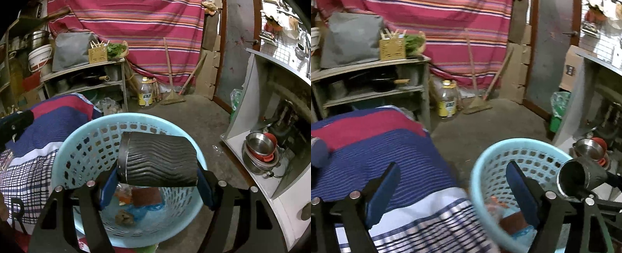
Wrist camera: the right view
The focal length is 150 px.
Q: Which one is farther, camera-wise: the spot at pixel column 398, row 127 or the striped cloth near column 372, row 143?
A: the spot at pixel column 398, row 127
Q: Estimate how far from the lens the spot at pixel column 566, row 46 is. A rough figure will do.
A: 42 in
Q: The spot at pixel column 440, row 106 vs the spot at pixel column 505, row 39: is the first one nearer the camera?
A: yes
Q: Of the spot at pixel column 397, row 117 and the spot at pixel column 466, row 195, which one is farther from the camera?
A: the spot at pixel column 397, row 117
Q: What's the depth of the spot at pixel column 433, row 234 in this frame? A rough figure will do.
A: 6 in
Q: Length of the straight line joining the striped cloth near column 372, row 143 and the spot at pixel column 440, row 106? A rough figure will do.
A: 39 in
